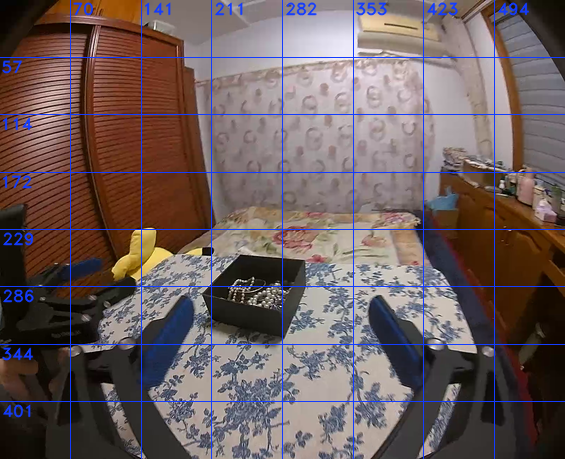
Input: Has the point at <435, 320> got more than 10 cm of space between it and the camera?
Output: Yes
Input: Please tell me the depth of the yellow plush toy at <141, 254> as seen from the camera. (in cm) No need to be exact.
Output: About 66 cm
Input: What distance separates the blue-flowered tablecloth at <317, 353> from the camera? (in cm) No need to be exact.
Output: About 26 cm
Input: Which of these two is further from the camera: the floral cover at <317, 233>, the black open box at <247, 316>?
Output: The floral cover
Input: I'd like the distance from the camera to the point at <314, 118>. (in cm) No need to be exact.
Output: About 184 cm
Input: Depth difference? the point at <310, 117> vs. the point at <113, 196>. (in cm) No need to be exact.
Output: About 109 cm
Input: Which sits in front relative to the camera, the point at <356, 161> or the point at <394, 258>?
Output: The point at <394, 258>
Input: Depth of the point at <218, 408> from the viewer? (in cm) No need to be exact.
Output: About 19 cm
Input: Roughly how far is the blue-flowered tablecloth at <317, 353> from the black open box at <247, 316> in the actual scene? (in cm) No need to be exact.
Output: About 11 cm
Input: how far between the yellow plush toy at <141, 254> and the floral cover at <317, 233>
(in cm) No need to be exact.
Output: About 93 cm
